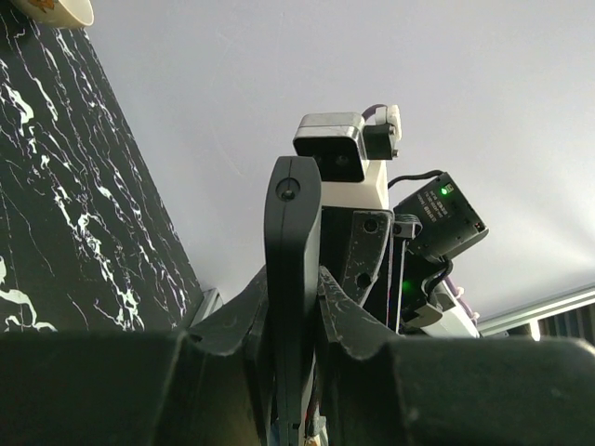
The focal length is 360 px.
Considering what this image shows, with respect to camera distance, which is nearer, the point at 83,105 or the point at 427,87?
the point at 83,105

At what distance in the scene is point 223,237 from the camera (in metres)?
0.778

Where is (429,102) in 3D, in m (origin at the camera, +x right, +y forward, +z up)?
(0.260, 0.718, 0.247)

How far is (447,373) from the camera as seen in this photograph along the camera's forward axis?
0.105 ft

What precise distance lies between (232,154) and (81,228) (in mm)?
366

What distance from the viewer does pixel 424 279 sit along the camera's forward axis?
31.8 cm

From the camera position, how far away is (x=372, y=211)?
8.49 inches

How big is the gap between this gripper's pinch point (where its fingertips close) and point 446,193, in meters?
0.178

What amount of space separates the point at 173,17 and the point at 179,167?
0.278 m

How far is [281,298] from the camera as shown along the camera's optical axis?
0.295 feet

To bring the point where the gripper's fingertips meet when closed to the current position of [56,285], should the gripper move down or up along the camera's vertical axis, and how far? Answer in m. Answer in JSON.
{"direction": "down", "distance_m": 0.039}

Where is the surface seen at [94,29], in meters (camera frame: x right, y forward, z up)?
(-0.371, 0.651, 0.358)

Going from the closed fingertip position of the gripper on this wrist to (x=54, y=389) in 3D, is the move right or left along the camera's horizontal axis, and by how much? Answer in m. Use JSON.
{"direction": "left", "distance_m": 0.019}

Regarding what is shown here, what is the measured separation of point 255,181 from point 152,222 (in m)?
0.227

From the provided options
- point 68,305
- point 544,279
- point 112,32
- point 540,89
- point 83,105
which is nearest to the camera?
point 68,305

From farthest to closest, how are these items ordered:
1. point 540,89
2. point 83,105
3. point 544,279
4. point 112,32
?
1. point 544,279
2. point 540,89
3. point 112,32
4. point 83,105

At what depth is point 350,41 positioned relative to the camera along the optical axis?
0.687 m

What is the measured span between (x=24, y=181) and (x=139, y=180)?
264mm

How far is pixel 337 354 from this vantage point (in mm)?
64

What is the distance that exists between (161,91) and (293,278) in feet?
2.357

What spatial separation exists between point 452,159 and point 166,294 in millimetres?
609

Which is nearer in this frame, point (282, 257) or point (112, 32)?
point (282, 257)

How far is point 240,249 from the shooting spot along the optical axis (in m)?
0.787

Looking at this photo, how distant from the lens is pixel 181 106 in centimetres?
70.5

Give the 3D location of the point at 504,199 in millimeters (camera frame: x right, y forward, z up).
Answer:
(442, 774, 59)

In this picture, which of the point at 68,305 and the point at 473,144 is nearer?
the point at 68,305

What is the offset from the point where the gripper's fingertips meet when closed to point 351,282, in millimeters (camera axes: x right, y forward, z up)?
(32, 56, -13)
